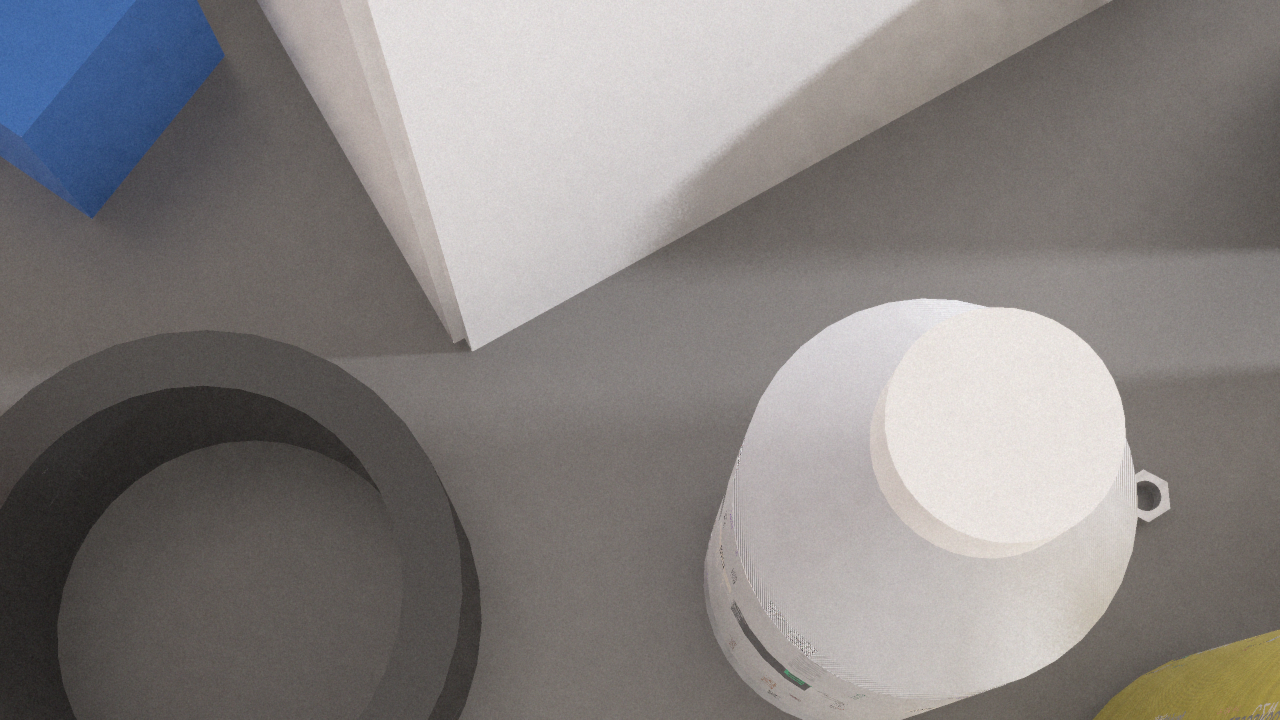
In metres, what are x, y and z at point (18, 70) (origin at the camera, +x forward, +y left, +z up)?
(0.336, 0.120, 0.056)

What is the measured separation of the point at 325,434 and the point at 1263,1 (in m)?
0.23

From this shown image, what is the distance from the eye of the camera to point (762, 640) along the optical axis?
0.29 meters

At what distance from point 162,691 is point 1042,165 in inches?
8.59

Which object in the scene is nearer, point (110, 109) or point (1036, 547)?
point (1036, 547)

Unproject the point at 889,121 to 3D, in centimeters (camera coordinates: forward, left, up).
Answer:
(38.6, -5.5, 5.3)

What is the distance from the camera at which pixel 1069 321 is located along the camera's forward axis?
375 mm

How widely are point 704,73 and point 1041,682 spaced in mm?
147

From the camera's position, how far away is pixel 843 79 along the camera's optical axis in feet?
1.12

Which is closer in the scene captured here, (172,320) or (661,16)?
(661,16)

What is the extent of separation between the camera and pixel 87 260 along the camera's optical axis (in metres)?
0.38

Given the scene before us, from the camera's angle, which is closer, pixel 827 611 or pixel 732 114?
pixel 827 611

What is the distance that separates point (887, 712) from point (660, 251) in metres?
0.12

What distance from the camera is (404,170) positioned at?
274mm

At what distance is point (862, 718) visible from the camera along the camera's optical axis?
0.32m

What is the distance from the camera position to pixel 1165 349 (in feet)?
1.23

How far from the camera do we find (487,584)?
359mm
